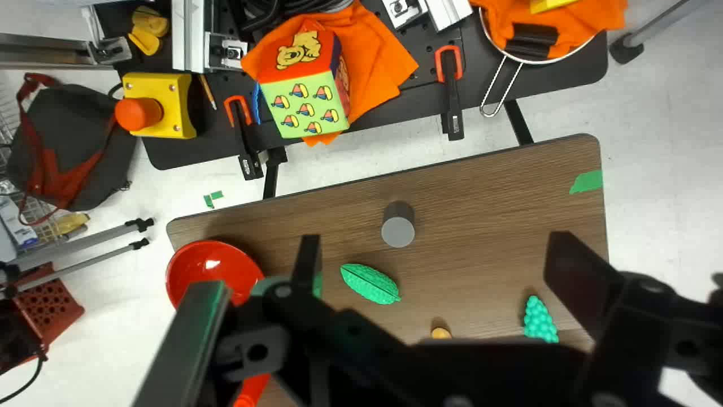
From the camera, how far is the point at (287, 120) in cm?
~45.1 centimetres

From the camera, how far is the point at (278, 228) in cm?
~63.8 centimetres

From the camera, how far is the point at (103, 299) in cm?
~164.7 centimetres

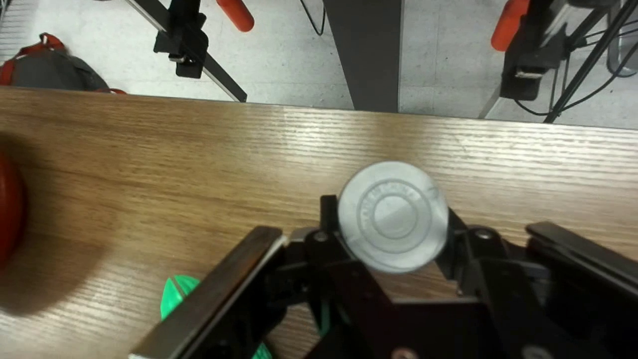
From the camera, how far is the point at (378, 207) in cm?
~14.0 centimetres

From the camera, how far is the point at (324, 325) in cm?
~10.8 centimetres

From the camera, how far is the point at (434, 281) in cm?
~21.5 centimetres

